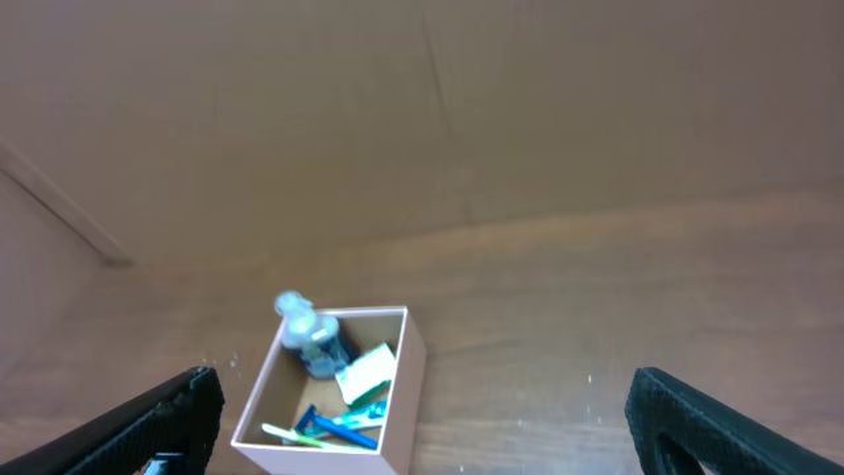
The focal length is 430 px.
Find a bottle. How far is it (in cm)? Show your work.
Location: (314, 341)
Endpoints: (290, 351), (329, 315)
Size in pixels = √((329 - 290)² + (351 - 315)²) = 53 px
True size ≈ 7.4 cm
Depth = focal length · true size / size in pixels = 430 · 7.4 / 53 = 60.0 cm
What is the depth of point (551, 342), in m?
0.591
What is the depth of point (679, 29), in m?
0.533
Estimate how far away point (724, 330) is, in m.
0.538
